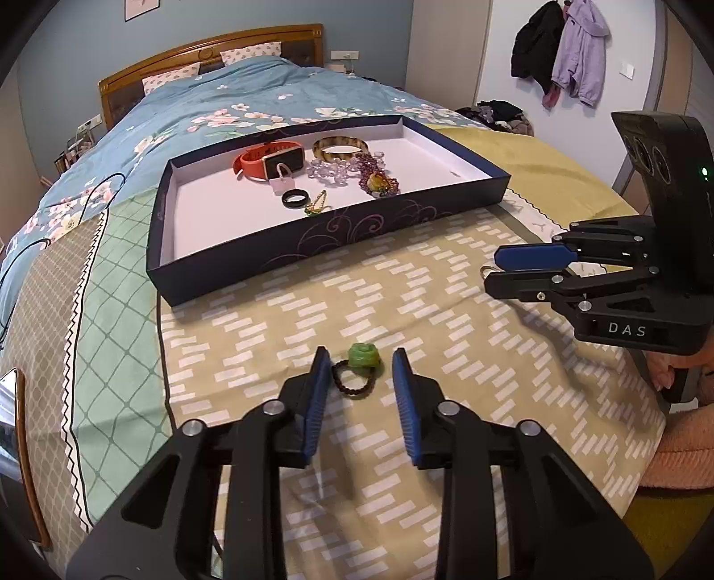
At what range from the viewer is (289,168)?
23.9 cm

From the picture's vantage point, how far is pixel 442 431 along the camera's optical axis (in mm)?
70

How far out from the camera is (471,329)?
14.6cm

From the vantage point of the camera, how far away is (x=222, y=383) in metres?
0.116

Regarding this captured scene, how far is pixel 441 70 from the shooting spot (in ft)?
5.534

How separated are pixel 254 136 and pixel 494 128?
63.32 inches

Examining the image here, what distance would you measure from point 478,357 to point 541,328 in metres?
0.055

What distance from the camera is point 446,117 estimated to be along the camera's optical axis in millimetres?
771

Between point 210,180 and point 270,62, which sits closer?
point 210,180

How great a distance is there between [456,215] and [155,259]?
0.744ft

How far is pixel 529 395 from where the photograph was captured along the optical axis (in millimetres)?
118

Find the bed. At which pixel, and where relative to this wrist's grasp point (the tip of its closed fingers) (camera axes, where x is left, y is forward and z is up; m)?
[277, 89], offset (0.382, 0.857, 0.949)

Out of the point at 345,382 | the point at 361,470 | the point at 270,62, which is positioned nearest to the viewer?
the point at 361,470

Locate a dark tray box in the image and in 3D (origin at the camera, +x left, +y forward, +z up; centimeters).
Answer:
(313, 241), at (2.9, 16.5, 2.8)

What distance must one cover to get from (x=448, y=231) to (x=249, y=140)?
0.229 m

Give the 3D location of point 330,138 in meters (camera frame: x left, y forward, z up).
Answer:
(0.035, 0.291, 0.176)

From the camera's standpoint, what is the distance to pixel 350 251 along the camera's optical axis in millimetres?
180

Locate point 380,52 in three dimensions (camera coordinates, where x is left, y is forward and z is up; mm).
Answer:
(-185, 1802, 2127)

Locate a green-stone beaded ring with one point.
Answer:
[359,368]

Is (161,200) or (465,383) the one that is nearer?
(465,383)
